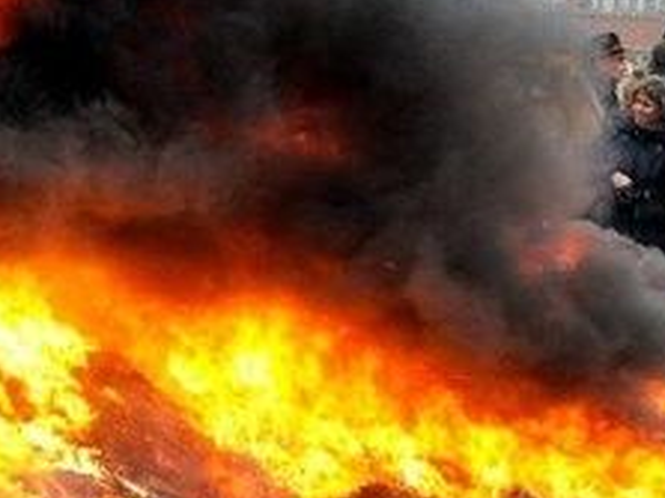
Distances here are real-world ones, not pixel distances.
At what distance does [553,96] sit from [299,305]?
0.95 meters

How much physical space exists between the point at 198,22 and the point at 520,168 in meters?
1.01

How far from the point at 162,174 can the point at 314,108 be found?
52 cm

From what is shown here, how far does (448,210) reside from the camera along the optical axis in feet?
22.4

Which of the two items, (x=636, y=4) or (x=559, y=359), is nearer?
(x=559, y=359)

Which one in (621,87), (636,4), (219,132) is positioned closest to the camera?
(219,132)

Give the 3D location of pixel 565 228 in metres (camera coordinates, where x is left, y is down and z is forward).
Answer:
(-0.67, -0.06, 7.20)

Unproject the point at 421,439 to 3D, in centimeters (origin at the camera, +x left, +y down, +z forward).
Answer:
(-25, 52, 693)

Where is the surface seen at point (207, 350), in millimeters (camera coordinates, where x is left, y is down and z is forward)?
(340, 275, 6815)

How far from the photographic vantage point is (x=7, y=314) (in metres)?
6.61

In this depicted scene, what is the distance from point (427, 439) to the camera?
6.94 metres

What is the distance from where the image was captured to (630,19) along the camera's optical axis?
24942 millimetres

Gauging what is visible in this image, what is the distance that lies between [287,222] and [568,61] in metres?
0.98

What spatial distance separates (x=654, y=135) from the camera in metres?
12.4

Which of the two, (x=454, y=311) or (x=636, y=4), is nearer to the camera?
(x=454, y=311)

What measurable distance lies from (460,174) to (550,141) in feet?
1.05

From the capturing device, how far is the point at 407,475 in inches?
271

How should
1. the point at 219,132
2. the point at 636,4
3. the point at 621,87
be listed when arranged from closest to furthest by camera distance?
the point at 219,132 < the point at 621,87 < the point at 636,4

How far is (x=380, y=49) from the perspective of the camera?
6.77 metres

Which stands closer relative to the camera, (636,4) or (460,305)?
(460,305)

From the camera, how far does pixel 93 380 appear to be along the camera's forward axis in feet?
21.8

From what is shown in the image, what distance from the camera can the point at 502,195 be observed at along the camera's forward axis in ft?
22.8

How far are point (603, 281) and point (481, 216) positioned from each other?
0.45 m
